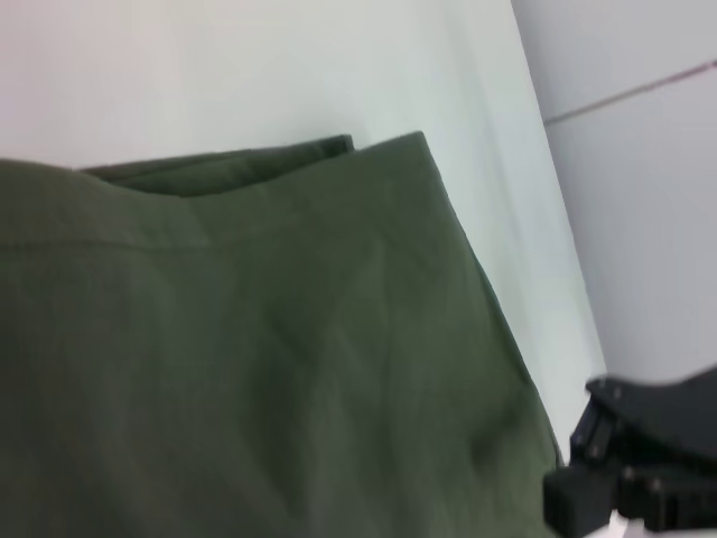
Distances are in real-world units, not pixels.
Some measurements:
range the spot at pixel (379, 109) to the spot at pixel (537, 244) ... 25.6 cm
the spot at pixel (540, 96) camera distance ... 71.9 cm
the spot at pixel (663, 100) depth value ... 66.3 cm
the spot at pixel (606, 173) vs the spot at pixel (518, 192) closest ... the spot at pixel (518, 192)
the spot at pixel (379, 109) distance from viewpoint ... 39.3 cm
